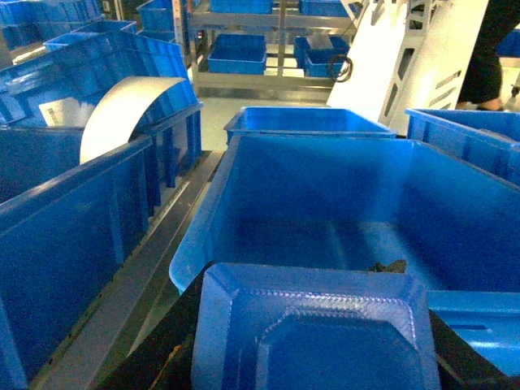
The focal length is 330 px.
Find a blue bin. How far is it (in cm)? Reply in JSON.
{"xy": [282, 121], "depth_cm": 99.6}
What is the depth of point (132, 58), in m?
0.579
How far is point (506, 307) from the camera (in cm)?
16.4
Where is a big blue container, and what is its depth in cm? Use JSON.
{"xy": [289, 328], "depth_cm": 5.9}
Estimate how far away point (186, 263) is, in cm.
19.1
